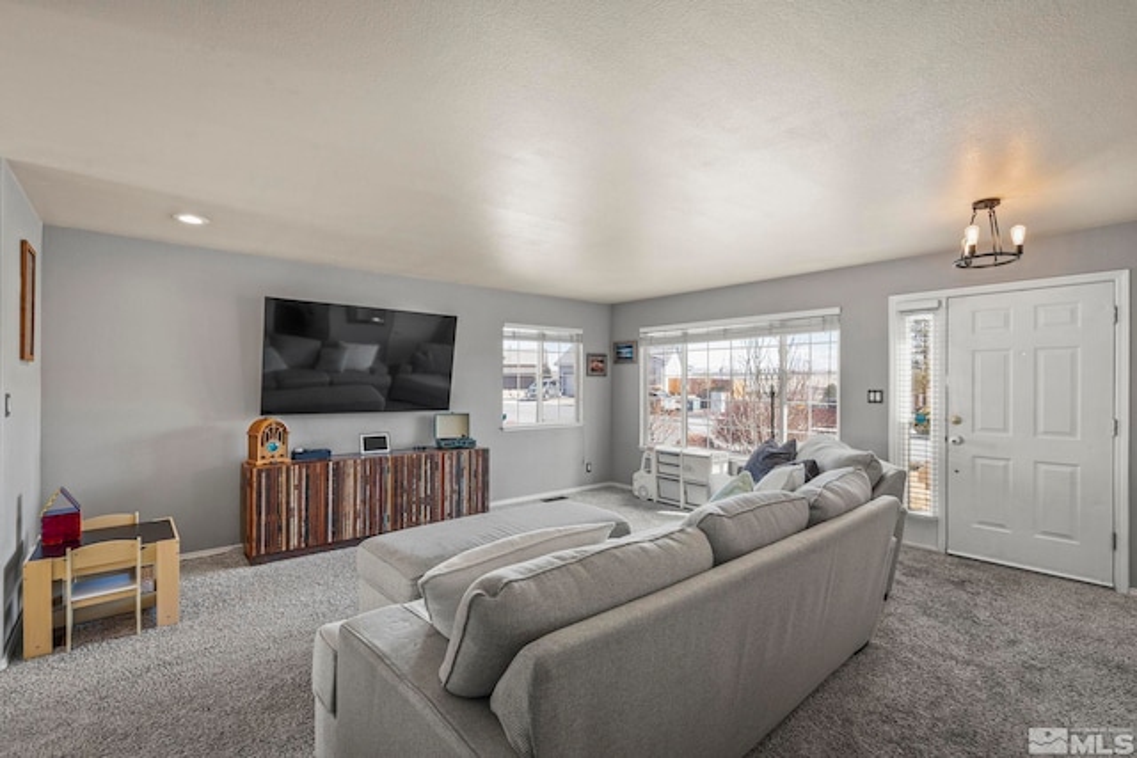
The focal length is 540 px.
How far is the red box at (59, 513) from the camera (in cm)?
275.6
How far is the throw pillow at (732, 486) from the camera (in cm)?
293.0
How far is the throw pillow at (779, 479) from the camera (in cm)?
297.7
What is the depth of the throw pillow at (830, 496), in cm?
236.9
